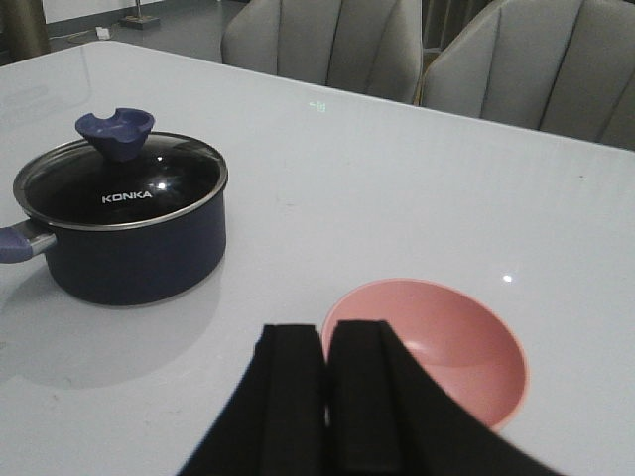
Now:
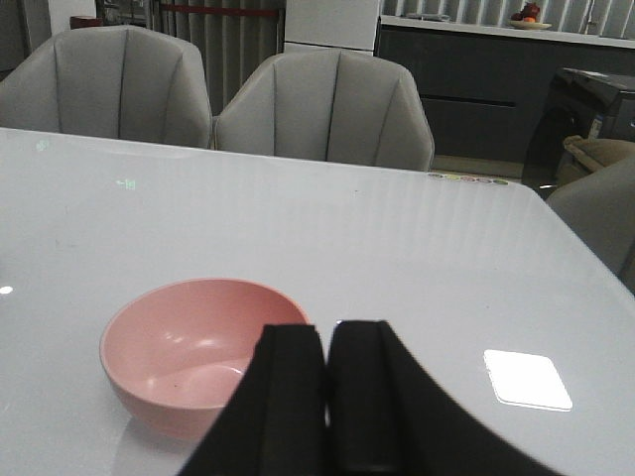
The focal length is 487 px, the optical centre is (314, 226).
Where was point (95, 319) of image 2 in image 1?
[307, 287]
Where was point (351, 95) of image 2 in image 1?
[590, 50]
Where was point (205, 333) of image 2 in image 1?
[408, 332]
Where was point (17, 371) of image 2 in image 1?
[245, 326]
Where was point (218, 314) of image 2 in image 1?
[423, 317]
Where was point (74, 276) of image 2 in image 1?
[291, 237]
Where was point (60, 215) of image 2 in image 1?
[279, 169]
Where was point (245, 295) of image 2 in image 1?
[454, 304]
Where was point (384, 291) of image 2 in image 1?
[603, 316]
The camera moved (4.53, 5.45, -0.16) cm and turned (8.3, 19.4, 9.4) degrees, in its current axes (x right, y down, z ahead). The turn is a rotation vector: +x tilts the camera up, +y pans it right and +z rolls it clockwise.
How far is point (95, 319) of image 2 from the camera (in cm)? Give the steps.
Same point in image 1: (307, 287)
Lens distortion: small
Corrected for the turn = (307, 287) rotated by (-8.3, -19.4, -9.4) degrees = (150, 382)
Parallax in y = 382 - 319 = 63 px
Pixels from centre = 382 - 226 = 156 px
Depth = (focal length * move down - pixels from centre * move ahead) / parallax = (487 * 5.45 - 156 * (-0.16)) / 63 = (2654.15 - (-24.96)) / 63 = 2679.11 / 63 = 42.5 cm
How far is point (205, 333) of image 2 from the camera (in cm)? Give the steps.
Same point in image 1: (408, 332)
Lens distortion: small
Corrected for the turn = (408, 332) rotated by (-8.3, -19.4, -9.4) degrees = (265, 403)
Parallax in y = 403 - 333 = 70 px
Pixels from centre = 403 - 226 = 177 px
Depth = (focal length * move down - pixels from centre * move ahead) / parallax = (487 * 5.45 - 177 * (-0.16)) / 70 = (2654.15 - (-28.32)) / 70 = 2682.47 / 70 = 38.3 cm
